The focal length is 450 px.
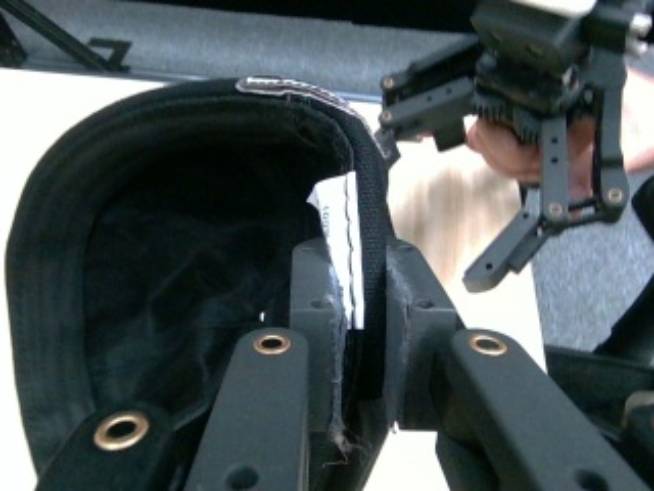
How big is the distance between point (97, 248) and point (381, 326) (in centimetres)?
12.9

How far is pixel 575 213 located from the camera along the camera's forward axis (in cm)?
19.7

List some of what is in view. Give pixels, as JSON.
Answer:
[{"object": "black cap", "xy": [189, 269]}]

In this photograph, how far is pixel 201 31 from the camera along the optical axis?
143.6 cm

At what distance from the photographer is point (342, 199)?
108 mm

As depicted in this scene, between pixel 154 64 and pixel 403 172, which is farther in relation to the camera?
pixel 154 64

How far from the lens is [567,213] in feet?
0.63

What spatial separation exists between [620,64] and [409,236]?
154 mm

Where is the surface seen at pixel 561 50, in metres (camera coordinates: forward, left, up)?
(0.183, -0.095, 0.080)

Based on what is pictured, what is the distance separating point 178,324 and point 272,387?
0.13 m

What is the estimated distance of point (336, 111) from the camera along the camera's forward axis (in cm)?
12.1

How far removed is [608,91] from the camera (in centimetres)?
20.0

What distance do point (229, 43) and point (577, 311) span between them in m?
1.26

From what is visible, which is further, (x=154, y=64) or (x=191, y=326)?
(x=154, y=64)

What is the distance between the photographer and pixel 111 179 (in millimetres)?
162

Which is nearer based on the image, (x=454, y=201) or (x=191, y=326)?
(x=191, y=326)

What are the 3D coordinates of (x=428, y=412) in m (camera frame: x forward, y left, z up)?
(0.085, -0.019, -0.032)

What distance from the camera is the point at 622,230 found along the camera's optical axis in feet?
3.89
